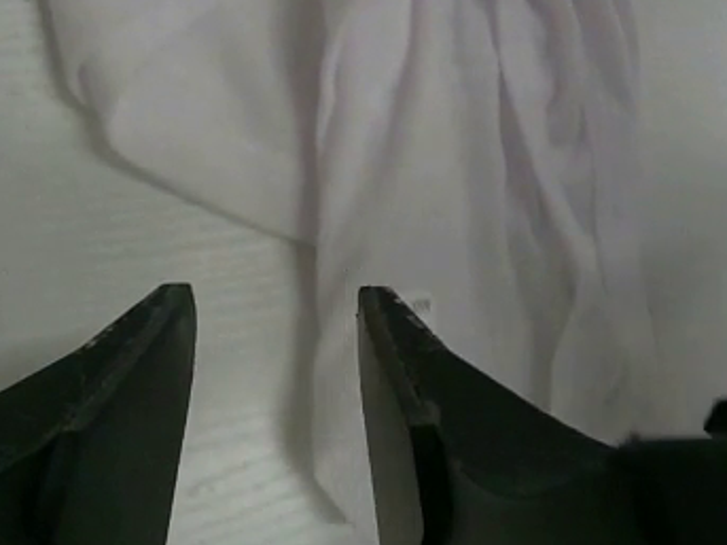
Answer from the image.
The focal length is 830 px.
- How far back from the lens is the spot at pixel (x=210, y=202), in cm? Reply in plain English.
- Estimated at 20.1 centimeters.
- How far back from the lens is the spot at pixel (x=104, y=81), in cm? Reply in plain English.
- Estimated at 18.7 centimeters.
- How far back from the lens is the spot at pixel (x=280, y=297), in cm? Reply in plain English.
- Estimated at 21.3 centimeters.
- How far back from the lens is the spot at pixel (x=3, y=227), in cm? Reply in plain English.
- Estimated at 17.9 centimeters.
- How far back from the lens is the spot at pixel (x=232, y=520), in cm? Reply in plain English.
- Estimated at 21.1 centimeters.
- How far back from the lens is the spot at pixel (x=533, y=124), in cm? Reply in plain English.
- Estimated at 24.8 centimeters.
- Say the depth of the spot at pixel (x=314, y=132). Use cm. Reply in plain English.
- Somewhere near 21.2 centimeters.
